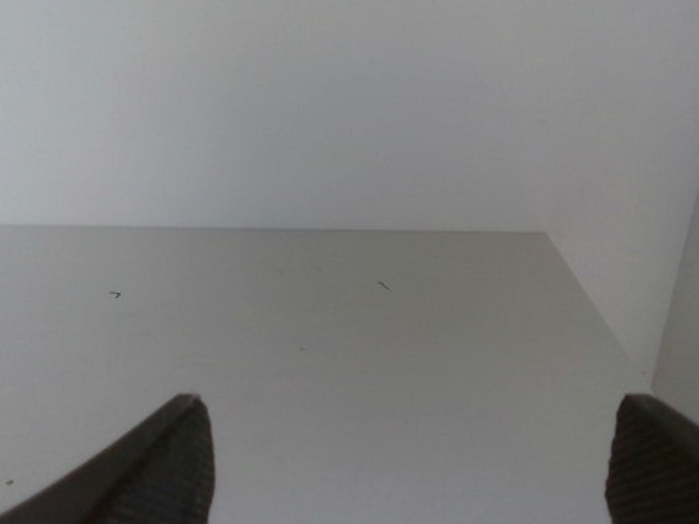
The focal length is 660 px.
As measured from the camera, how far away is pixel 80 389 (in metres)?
0.431

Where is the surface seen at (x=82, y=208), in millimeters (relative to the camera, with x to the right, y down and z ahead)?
(-263, -53, 668)

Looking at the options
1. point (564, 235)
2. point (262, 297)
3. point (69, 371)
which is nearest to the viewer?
point (69, 371)

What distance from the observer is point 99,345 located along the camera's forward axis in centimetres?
47.6

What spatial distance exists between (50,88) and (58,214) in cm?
12.5

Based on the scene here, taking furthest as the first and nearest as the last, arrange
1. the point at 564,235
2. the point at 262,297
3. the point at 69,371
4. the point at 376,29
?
1. the point at 564,235
2. the point at 376,29
3. the point at 262,297
4. the point at 69,371

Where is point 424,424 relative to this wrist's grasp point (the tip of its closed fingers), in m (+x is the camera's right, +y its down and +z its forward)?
(0.033, 0.068, 0.284)

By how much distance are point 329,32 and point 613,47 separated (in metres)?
0.257

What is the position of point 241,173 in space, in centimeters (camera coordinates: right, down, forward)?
(-10.6, -8.6, 65.0)

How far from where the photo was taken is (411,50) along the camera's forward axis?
23.36 inches

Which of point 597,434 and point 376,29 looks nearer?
point 597,434

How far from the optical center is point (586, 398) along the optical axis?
427 mm

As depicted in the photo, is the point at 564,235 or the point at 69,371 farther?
the point at 564,235

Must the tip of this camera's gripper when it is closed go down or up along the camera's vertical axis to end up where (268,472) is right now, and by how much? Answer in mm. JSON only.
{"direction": "down", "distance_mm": 84}

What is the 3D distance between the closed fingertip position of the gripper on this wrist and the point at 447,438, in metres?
0.285

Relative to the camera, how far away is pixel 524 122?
62.2 cm

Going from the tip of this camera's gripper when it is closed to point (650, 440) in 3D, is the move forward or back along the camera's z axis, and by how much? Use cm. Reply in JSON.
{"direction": "back", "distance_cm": 1.8}

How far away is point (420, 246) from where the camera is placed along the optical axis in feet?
2.086

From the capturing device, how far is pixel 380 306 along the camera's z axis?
0.531m

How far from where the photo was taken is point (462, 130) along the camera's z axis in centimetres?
62.6

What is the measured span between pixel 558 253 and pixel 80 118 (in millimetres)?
467

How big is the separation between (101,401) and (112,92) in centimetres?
31.7

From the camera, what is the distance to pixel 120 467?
0.090m

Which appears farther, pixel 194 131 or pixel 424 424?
pixel 194 131

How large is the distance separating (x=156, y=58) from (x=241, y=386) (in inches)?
12.87

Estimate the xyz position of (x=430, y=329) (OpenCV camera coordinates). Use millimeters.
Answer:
(62, 52, 500)

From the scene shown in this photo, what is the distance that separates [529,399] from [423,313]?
0.400 feet
